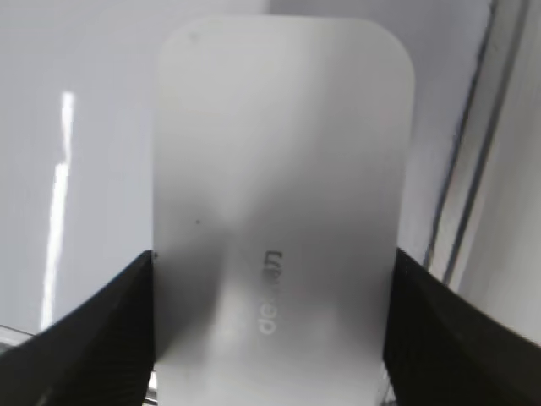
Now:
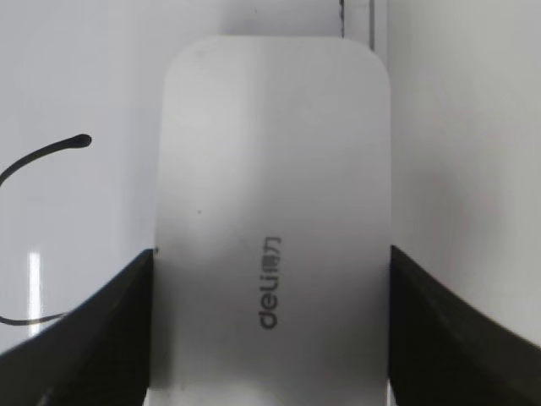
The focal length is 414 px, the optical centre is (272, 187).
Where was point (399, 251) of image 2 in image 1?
on the gripper
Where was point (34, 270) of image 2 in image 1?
out of view
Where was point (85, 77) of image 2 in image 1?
out of view
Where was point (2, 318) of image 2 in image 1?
out of view
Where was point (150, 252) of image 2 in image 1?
on the gripper
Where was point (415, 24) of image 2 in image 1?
out of view
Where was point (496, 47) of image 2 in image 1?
out of view
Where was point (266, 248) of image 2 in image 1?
moved
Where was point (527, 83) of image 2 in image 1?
out of view
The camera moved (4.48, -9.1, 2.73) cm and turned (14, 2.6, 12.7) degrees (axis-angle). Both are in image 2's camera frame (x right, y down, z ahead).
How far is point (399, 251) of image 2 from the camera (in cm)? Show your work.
In image 1: it moves with the camera, so can't triangulate
Depth by eye ~ 11.2 cm
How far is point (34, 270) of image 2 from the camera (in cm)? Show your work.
In image 1: out of view, so can't triangulate
Depth by eye ~ 18.3 cm
